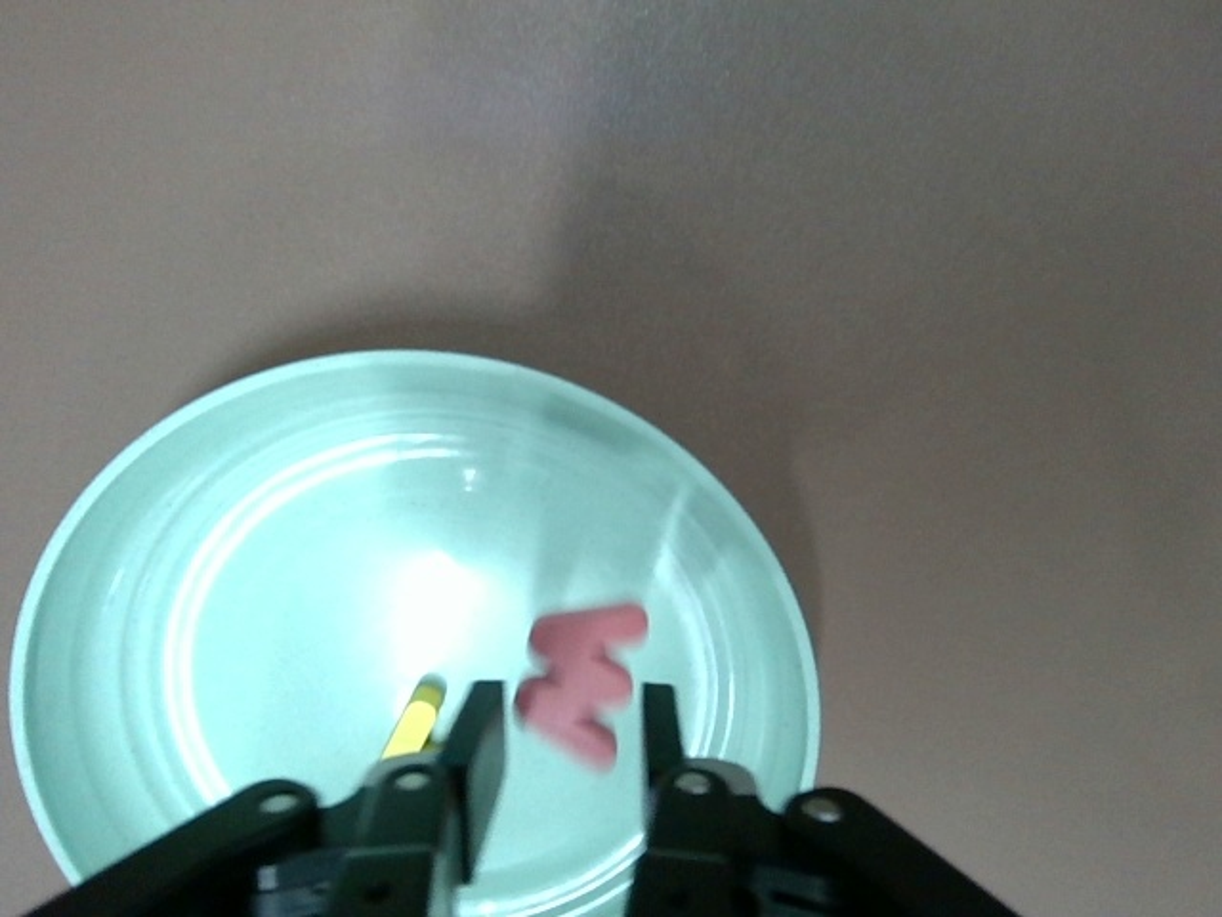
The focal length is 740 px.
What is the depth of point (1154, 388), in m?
0.200
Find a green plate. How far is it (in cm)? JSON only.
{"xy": [230, 575], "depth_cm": 19.6}
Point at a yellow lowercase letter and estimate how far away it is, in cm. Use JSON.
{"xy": [415, 717], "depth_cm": 20.2}
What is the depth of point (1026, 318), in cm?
19.4
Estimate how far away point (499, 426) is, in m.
0.184
